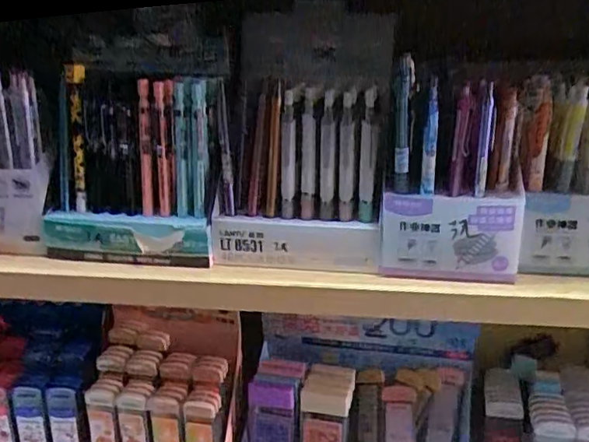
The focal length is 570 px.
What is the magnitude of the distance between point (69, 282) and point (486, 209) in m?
0.344

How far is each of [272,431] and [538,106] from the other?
0.381m

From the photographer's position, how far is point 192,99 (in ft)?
1.499

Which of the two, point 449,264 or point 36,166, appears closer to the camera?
point 449,264

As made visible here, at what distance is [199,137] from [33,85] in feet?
0.466

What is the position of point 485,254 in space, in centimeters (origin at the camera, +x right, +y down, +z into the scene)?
(14.9, 2.6, 43.8)

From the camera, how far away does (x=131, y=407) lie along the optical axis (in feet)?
1.787

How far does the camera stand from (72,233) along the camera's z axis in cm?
48.8

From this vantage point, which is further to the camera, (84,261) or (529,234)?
(84,261)

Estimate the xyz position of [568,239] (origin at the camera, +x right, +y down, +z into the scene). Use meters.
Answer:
(0.218, 0.015, 0.445)

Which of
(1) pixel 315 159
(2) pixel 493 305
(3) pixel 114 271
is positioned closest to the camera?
(2) pixel 493 305

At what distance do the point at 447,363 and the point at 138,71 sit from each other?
403mm

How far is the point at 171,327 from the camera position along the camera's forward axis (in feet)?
1.955

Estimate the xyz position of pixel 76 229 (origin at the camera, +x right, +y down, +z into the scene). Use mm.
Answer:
(-179, 7, 484)

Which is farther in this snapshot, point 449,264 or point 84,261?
point 84,261

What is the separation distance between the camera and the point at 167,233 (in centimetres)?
47.5

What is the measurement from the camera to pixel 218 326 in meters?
0.575

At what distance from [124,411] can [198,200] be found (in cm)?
22.1

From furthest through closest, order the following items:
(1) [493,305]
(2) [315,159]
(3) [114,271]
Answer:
(2) [315,159]
(3) [114,271]
(1) [493,305]

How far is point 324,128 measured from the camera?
47.6cm

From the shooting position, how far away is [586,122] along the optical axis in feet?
1.425

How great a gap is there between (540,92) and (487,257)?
13.9cm

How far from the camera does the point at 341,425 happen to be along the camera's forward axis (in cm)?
53.7
